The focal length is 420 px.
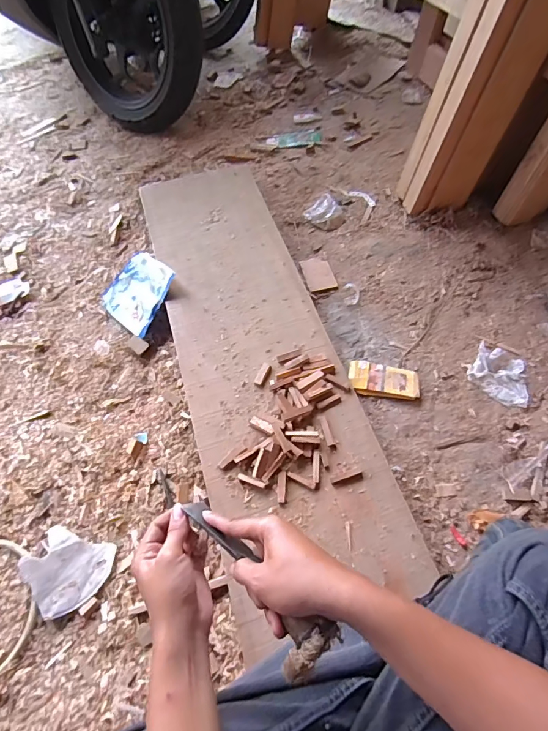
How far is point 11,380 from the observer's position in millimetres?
823

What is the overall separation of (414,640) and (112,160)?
1.32m

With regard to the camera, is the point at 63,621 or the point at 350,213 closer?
the point at 63,621

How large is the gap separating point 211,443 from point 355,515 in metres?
0.25

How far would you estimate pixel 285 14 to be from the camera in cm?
137.1

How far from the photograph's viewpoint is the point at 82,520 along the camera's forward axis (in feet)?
2.22

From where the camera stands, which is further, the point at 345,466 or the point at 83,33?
the point at 83,33

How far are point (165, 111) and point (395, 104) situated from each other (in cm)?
66.7

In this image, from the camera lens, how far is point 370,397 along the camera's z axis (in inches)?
29.07

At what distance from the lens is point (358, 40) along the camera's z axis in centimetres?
139.0

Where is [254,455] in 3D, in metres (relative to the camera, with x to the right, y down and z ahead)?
(-0.030, 0.141, 0.653)

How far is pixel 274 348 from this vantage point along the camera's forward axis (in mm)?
761

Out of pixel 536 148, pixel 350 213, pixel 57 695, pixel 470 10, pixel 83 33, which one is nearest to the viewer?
pixel 57 695

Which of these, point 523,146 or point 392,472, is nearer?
point 392,472

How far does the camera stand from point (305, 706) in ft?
1.39

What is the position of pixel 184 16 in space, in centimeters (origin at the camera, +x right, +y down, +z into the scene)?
(-21.9, -85.0, 101.5)

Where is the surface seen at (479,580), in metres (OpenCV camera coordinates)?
(0.196, 0.204, 0.395)

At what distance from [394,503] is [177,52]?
1190 mm

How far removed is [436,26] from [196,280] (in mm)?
1012

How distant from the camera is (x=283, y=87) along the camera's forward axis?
1336mm

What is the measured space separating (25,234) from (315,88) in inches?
38.61

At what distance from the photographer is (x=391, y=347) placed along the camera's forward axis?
2.610 ft

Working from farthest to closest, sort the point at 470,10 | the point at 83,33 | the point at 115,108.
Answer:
the point at 115,108 > the point at 83,33 > the point at 470,10
